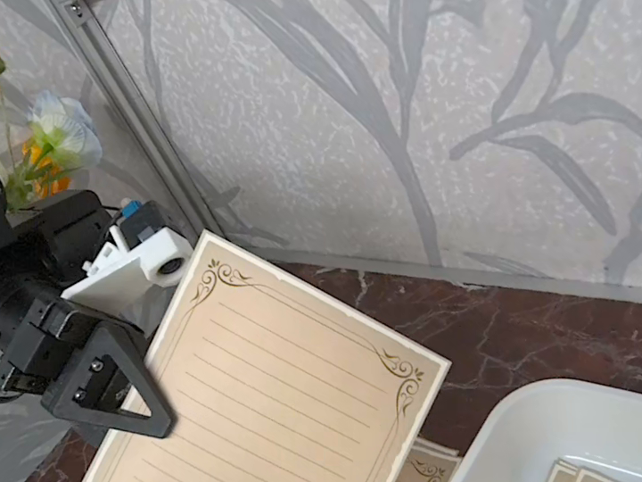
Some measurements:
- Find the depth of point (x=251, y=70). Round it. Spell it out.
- Seventy-one centimetres.
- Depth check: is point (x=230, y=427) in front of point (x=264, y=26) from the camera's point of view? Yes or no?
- Yes.
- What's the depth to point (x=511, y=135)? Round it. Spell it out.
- Fifty-seven centimetres.
